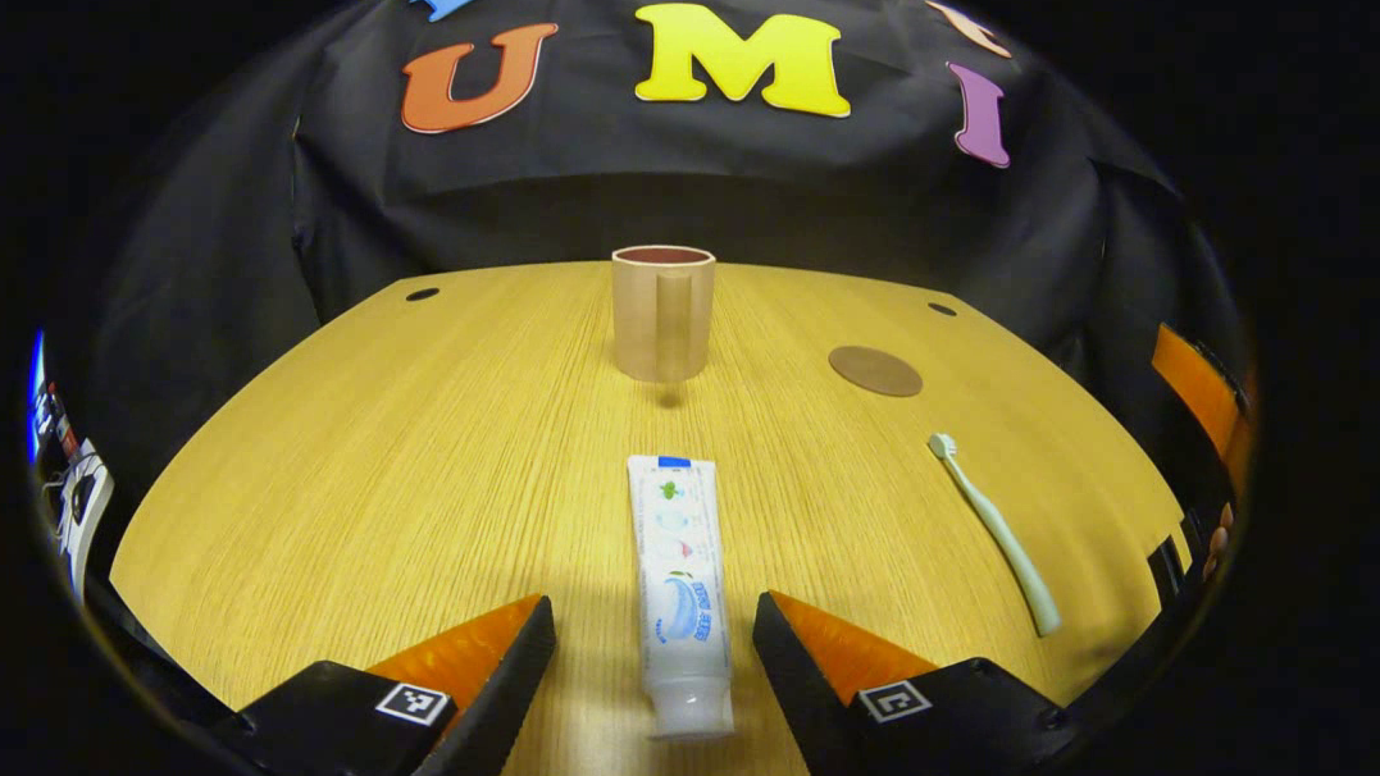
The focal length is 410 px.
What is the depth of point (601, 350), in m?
0.377
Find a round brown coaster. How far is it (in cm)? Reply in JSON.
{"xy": [875, 371], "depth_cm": 36.6}
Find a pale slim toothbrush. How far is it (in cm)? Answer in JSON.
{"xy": [996, 530], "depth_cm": 19.2}
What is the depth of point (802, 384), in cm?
33.9
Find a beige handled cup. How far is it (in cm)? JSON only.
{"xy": [663, 313], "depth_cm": 26.3}
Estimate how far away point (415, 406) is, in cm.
29.5
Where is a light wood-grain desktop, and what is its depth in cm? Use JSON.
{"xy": [381, 483], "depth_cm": 22.3}
